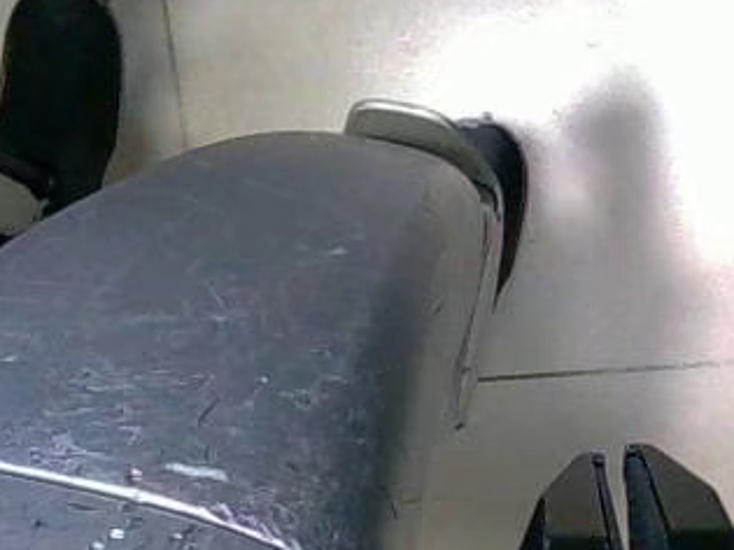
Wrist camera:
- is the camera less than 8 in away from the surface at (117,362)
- Yes.
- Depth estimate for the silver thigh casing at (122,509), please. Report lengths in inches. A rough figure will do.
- About 3 in.
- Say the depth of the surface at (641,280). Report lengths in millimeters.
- I'd estimate 595 mm.
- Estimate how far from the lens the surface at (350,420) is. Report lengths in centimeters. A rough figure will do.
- Its depth is about 11 cm.
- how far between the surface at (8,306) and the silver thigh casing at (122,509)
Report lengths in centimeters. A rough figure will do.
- The distance is about 4 cm.
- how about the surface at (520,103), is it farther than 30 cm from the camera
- Yes.
